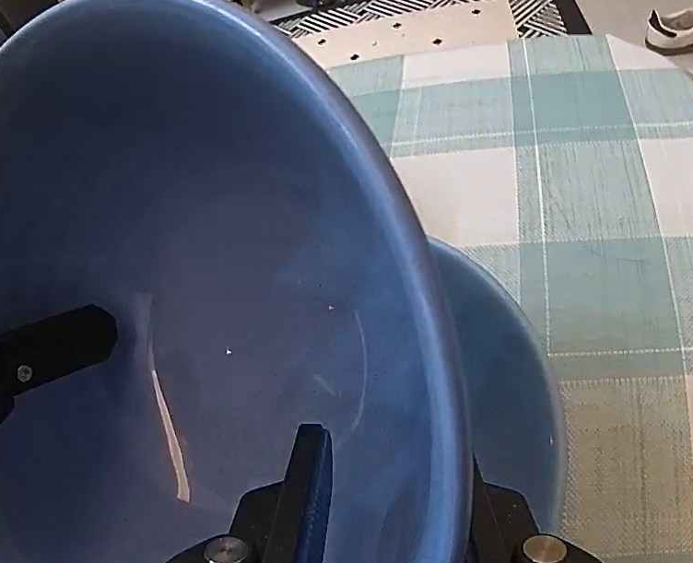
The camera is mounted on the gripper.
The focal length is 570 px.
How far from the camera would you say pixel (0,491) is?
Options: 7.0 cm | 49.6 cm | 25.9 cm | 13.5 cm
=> 13.5 cm
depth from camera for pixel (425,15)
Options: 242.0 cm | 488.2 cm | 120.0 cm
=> 120.0 cm
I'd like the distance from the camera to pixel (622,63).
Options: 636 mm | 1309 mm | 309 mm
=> 309 mm
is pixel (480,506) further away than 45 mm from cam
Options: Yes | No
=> Yes
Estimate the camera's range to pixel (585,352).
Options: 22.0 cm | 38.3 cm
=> 22.0 cm
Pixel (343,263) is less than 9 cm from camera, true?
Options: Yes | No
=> No
